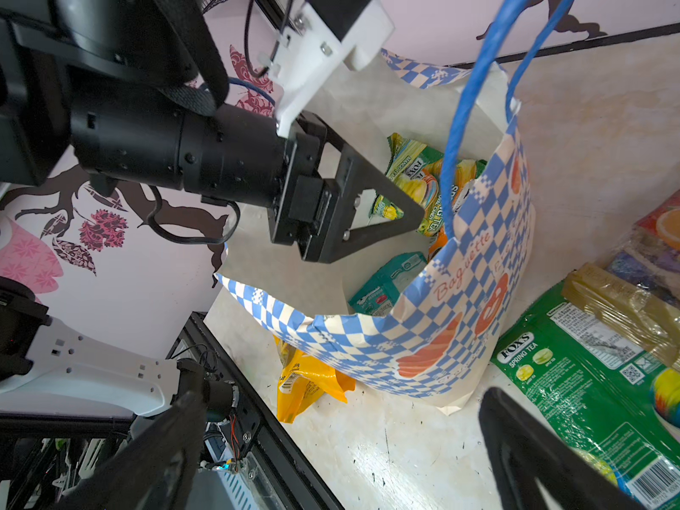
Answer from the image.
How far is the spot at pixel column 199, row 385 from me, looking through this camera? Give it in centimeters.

About 46.6 centimeters from the camera.

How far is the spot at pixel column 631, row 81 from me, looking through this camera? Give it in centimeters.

Approximately 37.1 centimeters.

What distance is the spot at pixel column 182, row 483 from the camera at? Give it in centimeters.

I'd estimate 8.3 centimeters.

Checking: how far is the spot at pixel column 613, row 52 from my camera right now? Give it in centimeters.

Roughly 40.1 centimeters.

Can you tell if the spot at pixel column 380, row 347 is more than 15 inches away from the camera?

no

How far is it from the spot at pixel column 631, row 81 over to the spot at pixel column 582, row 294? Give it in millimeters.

~306 millimeters

